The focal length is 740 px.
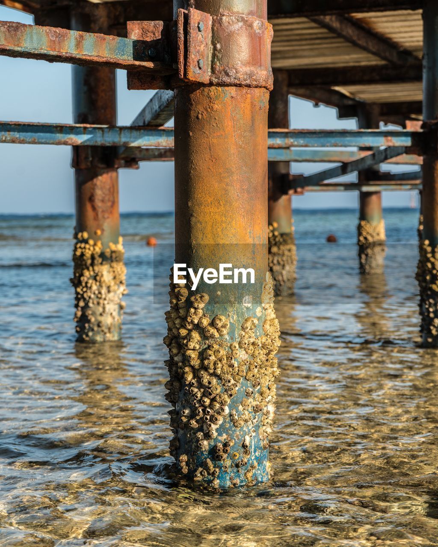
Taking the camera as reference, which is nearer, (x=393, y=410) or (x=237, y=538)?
(x=237, y=538)

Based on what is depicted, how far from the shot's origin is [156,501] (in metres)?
3.99

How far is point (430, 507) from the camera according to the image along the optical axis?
3947mm

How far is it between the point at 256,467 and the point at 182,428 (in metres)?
0.47

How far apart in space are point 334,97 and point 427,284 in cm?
808

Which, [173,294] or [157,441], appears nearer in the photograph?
[173,294]

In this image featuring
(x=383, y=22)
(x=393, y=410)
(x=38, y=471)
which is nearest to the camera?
(x=38, y=471)

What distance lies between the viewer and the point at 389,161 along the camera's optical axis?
9.70 metres

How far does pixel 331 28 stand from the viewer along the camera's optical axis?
961 centimetres

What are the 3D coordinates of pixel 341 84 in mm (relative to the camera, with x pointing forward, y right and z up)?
(12516, 2063, 3198)

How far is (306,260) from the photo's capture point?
2622 cm

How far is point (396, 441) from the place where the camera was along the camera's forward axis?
5.15m

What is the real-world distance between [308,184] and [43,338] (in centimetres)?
514

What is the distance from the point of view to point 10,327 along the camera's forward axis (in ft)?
36.1

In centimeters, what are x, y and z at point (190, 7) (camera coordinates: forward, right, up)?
(387, -15, 139)

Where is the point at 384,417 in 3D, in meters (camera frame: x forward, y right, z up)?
(5.79, 1.30, -1.12)

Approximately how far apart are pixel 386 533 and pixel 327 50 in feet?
29.9

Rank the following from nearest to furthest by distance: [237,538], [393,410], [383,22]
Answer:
1. [237,538]
2. [393,410]
3. [383,22]

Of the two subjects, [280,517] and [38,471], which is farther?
[38,471]

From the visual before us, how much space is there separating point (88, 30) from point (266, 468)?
6057mm

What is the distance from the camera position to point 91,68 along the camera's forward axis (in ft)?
27.8

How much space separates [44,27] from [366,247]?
14814 mm

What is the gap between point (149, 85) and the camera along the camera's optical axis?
3992 millimetres
